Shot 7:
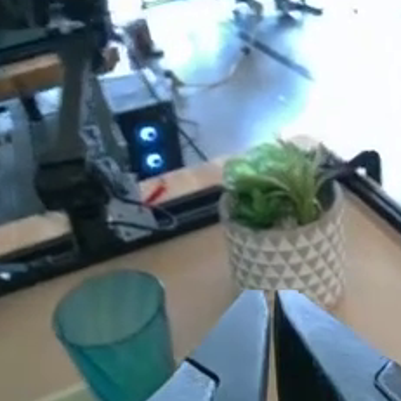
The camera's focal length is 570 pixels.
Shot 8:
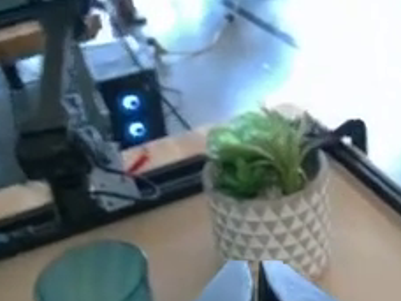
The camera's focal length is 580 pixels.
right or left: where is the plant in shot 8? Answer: right
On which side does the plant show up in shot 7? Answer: right
